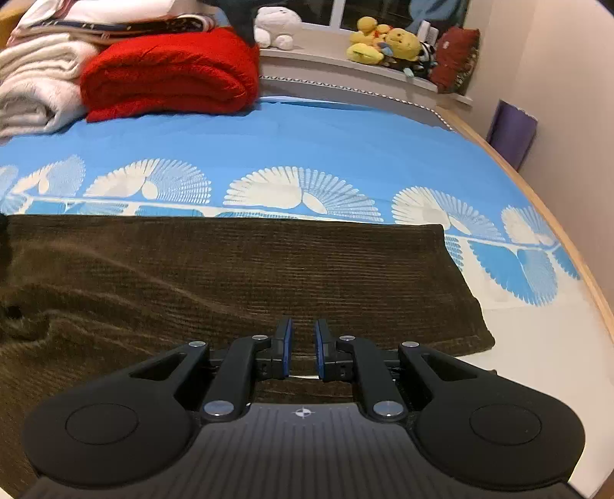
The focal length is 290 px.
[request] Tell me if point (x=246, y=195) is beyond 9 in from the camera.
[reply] yes
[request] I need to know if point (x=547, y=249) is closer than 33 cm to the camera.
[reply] no
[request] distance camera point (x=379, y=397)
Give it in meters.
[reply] 0.06 m
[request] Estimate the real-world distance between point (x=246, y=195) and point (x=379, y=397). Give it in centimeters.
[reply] 45 cm
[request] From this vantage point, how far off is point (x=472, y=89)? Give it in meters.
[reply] 1.02 m
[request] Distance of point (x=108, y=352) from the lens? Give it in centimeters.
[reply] 23 cm
